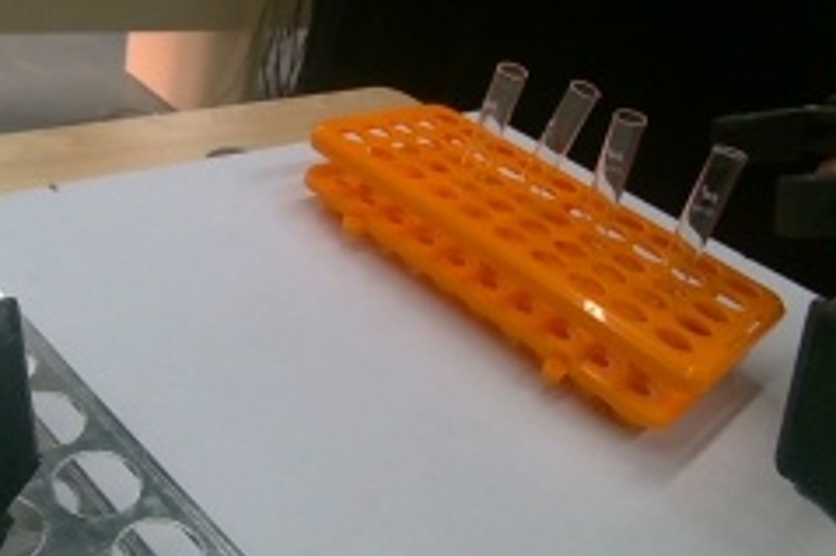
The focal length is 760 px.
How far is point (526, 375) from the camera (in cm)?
36.5
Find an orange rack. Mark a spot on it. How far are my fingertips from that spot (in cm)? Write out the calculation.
Where the fingertips would meet: at (392, 325), depth ~ 11.2 cm
Orange rack: at (638, 326), depth ~ 33.0 cm
Ahead = object depth - fingertip depth = 33.0 - 11.2 = 21.8 cm
Right of the fingertips ~ 12.6 cm
Down from the fingertips ~ 0.5 cm
Straight-line distance = sqrt(ahead**2 + right**2 + down**2) = sqrt(21.8**2 + 12.6**2 + 0.5**2) = 25.2 cm
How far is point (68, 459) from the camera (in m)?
0.173
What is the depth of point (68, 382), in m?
0.193
